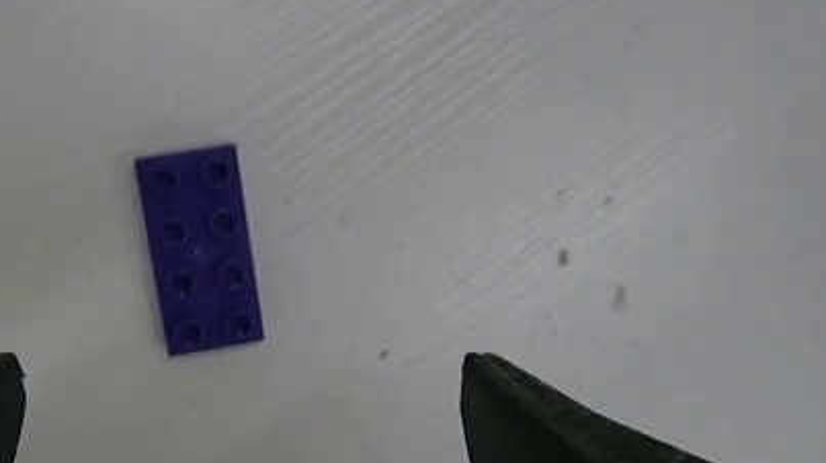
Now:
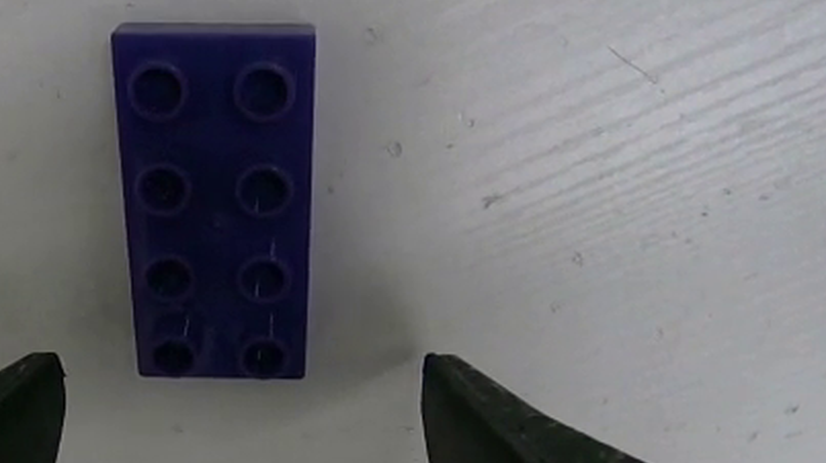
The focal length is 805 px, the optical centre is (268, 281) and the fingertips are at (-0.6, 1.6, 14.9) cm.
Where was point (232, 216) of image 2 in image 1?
[209, 243]
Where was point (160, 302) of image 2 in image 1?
[179, 299]
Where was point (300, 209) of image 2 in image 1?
[243, 231]
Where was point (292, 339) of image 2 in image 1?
[252, 311]
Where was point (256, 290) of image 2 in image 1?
[228, 284]
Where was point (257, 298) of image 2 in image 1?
[229, 288]
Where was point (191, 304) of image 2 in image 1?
[194, 299]
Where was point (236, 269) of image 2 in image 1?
[216, 273]
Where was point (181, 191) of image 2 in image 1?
[181, 232]
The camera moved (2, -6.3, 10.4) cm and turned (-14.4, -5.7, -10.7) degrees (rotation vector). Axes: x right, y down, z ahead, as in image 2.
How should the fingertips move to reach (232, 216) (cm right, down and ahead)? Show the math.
Match in image 1: (209, 243)
Lens distortion: small
Corrected for the turn = (209, 243) rotated by (14.4, 5.7, 10.7) degrees = (316, 31)
Parallax in y = 31 - 216 = -185 px
Pixels from centre = 31 - 281 = -250 px
Depth = (focal length * move down - pixels from centre * move ahead) / parallax = (805 * (-6.3) - (-250) * 10.4) / (-185) = (-5071.5 - (-2600)) / (-185) = -2471.5 / (-185) = 13.4 cm
Right of the camera = (x - centre x) * depth / focal length = (232 - 268) * 13.4 / 805 = -0.6 cm
Down from the camera = (y - centre y) * depth / focal length = (216 - 281) * 13.4 / 805 = -1.1 cm
Offset = (right, down, depth) - fingertips = (-0.6, -1.1, 13.4) - (-0.6, 1.6, 14.9) = (0.0, -2.7, -1.5) cm
Would closing now pinch that exact spot? no
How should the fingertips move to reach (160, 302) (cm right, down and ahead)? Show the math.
Match in image 1: (179, 299)
Lens distortion: small
Corrected for the turn = (179, 299) rotated by (14.4, 5.7, 10.7) degrees = (275, 85)
Parallax in y = 85 - 302 = -217 px
Pixels from centre = 85 - 281 = -196 px
Depth = (focal length * move down - pixels from centre * move ahead) / parallax = (805 * (-6.3) - (-196) * 10.4) / (-217) = (-5071.5 - (-2038.4)) / (-217) = -3033.1 / (-217) = 14.0 cm
Right of the camera = (x - centre x) * depth / focal length = (160 - 268) * 14.0 / 805 = -1.9 cm
Down from the camera = (y - centre y) * depth / focal length = (302 - 281) * 14.0 / 805 = 0.4 cm
Offset = (right, down, depth) - fingertips = (-1.9, 0.4, 14.0) - (-0.6, 1.6, 14.9) = (-1.3, -1.2, -0.9) cm
Would closing now pinch that exact spot? maybe
